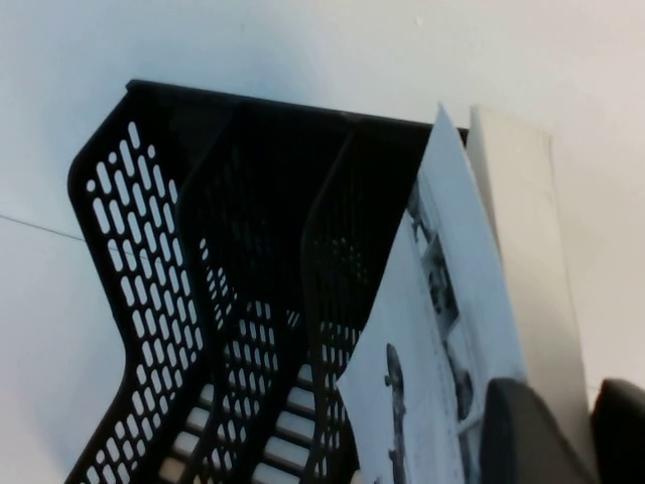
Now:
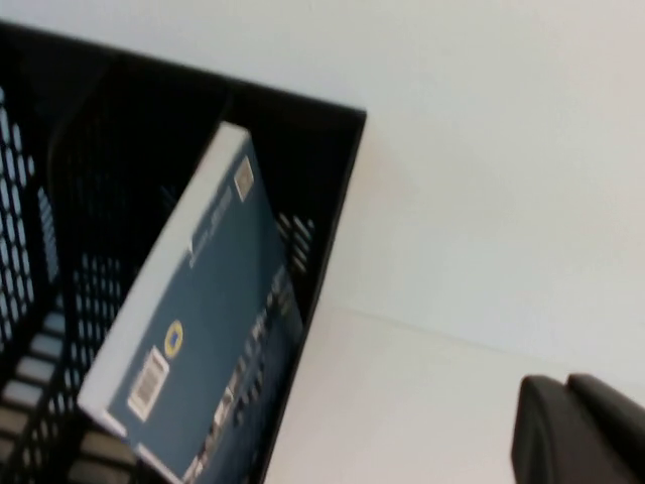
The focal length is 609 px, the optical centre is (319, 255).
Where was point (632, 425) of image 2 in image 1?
on the gripper
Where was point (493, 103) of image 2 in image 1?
out of view
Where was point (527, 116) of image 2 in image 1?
out of view
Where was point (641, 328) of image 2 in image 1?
out of view
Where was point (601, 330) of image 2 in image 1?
out of view
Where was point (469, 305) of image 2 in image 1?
out of view
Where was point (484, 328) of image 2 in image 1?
out of view
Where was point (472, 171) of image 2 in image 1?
out of view
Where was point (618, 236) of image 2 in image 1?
out of view
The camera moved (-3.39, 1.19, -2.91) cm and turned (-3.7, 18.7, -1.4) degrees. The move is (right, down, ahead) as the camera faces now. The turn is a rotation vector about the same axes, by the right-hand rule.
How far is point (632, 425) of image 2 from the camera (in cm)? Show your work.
Same point in image 1: it moves with the camera, so can't triangulate
Depth ≈ 9.5 cm
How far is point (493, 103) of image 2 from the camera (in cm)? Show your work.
Same point in image 1: out of view, so can't triangulate
Depth ≈ 38.4 cm
